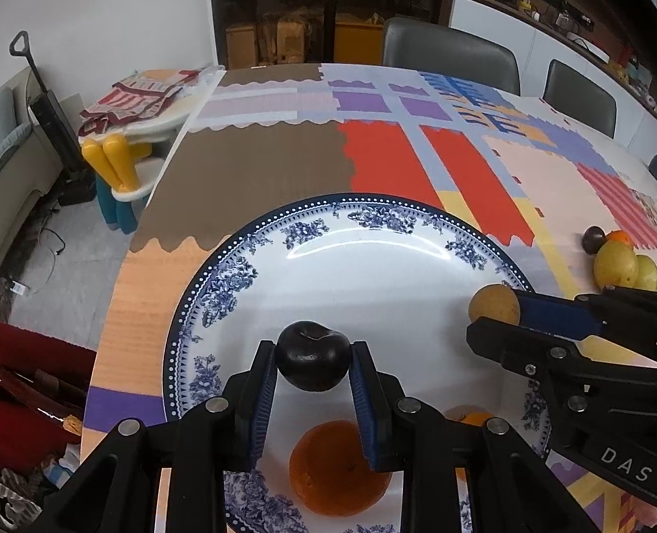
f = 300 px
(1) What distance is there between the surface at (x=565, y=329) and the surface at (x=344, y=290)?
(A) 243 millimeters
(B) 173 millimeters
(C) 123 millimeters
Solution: (C) 123 millimeters
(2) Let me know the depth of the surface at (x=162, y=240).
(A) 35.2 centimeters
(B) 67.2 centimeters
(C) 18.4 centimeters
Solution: (C) 18.4 centimeters
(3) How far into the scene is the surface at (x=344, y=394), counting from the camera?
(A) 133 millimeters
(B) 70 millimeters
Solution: (A) 133 millimeters
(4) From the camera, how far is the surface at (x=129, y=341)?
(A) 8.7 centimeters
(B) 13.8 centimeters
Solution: (B) 13.8 centimeters
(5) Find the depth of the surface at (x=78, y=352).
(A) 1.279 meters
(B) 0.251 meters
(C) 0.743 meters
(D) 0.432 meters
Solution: (B) 0.251 meters
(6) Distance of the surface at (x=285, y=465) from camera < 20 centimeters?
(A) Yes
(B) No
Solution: (A) Yes
